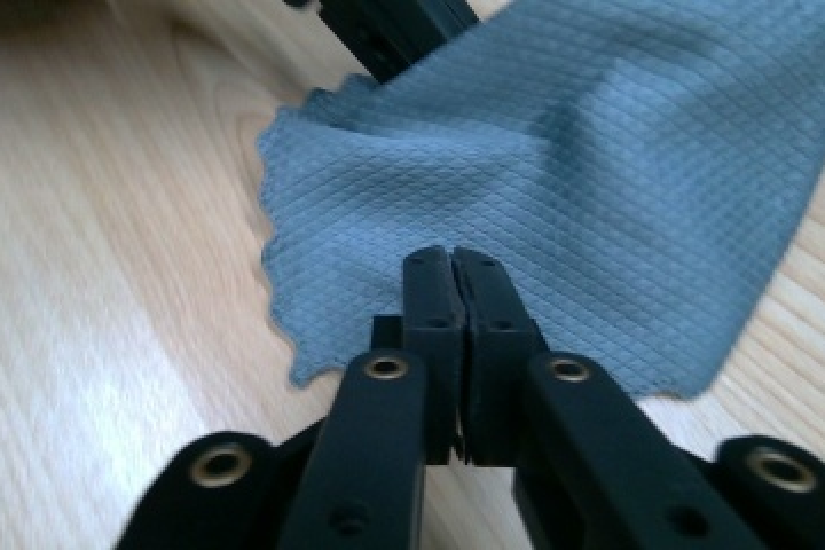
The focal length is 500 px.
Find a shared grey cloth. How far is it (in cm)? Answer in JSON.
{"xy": [599, 145], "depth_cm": 11.9}
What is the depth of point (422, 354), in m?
0.07
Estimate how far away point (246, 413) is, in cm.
10.3
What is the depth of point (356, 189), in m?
0.11
